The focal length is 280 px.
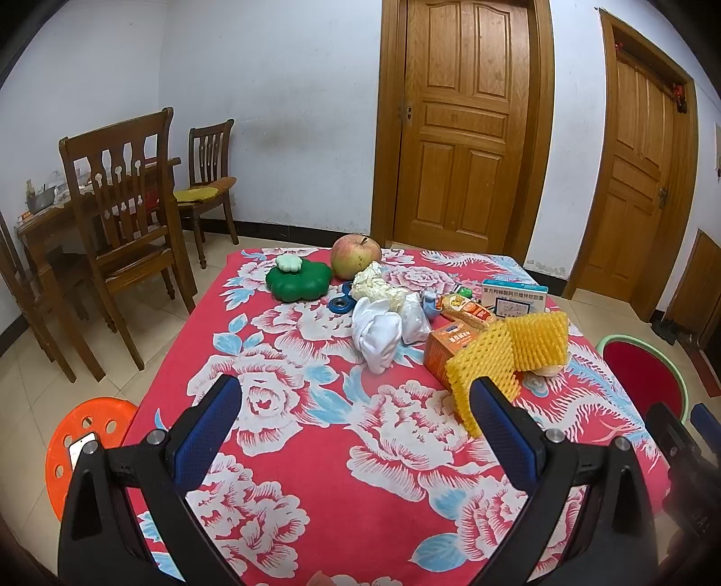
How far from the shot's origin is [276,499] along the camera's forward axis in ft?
0.52

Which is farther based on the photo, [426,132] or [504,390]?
[426,132]

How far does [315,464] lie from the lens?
186 mm

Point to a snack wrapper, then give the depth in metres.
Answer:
(464, 309), 0.327 metres

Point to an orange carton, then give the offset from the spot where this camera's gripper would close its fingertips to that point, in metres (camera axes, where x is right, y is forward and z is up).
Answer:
(451, 345), offset (0.086, 0.110, -0.008)

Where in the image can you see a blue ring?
[340,304]

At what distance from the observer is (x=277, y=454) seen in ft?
0.63

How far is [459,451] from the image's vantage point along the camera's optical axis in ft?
0.63

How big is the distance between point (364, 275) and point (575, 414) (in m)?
0.29

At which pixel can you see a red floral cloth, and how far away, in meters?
[316,428], 0.214 meters

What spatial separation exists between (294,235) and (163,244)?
1076 mm

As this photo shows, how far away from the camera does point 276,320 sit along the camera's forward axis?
33.3cm

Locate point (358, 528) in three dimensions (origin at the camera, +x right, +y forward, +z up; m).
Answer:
(0.001, 0.142, -0.159)

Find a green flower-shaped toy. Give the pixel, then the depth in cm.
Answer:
[298,280], 36.7 cm

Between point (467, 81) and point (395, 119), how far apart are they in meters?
0.55

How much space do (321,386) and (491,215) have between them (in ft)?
5.67

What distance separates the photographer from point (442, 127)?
1436mm

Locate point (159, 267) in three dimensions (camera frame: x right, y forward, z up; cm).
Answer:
(-75.6, 86.4, 12.0)

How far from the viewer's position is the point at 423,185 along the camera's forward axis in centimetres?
168.9

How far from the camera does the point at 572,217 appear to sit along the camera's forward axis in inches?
47.32

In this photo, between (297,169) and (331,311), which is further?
(297,169)

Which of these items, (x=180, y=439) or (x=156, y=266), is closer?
(x=180, y=439)

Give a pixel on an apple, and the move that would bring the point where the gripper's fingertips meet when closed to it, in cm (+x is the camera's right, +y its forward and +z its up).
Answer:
[356, 257], offset (0.0, 24.7, 9.1)
